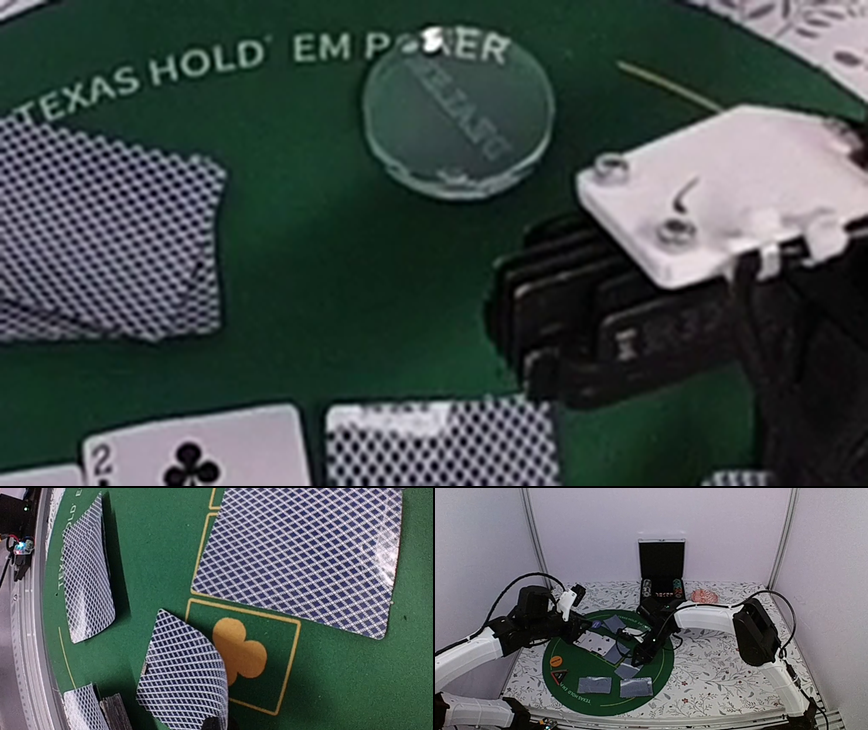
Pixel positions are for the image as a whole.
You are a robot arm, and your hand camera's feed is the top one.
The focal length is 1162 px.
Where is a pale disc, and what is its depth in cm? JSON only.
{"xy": [457, 110], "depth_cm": 36.2}
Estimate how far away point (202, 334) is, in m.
0.330
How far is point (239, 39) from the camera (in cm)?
39.0
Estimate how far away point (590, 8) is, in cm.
39.1
